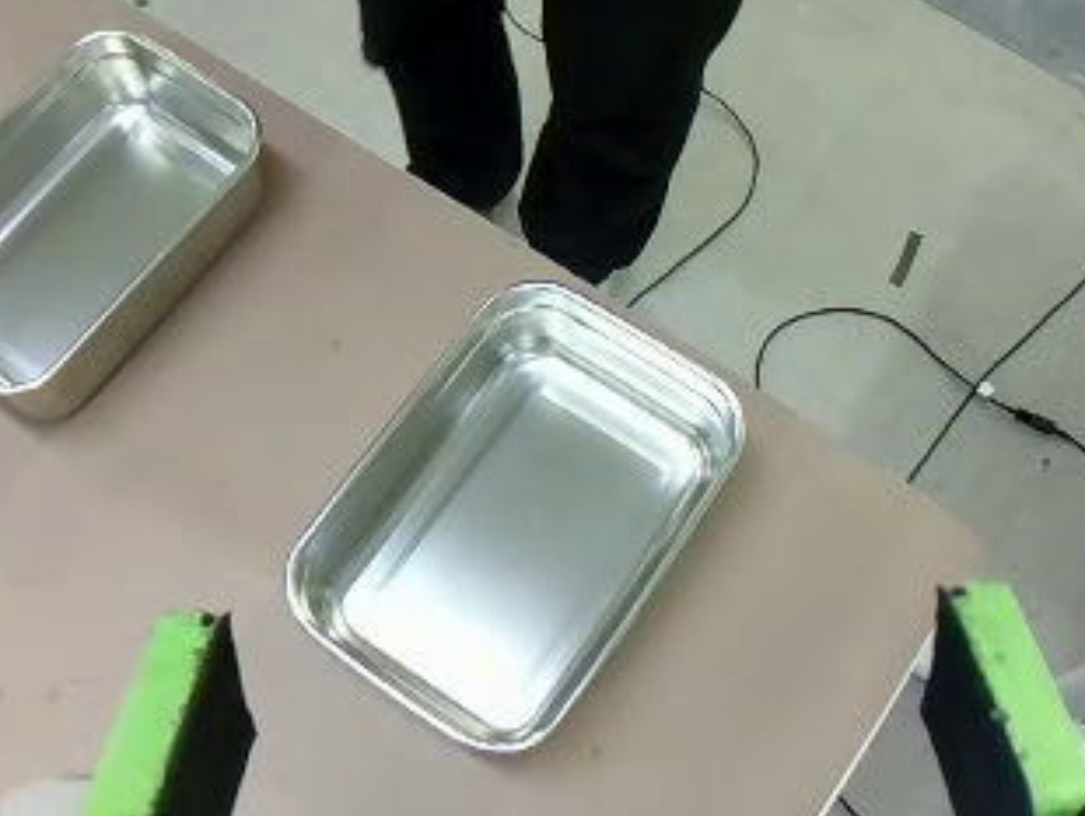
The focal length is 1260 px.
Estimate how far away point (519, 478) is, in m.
0.567
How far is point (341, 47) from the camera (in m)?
1.810
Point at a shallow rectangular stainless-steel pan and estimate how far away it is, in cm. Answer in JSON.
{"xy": [505, 527], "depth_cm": 55.6}
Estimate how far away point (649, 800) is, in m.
0.498
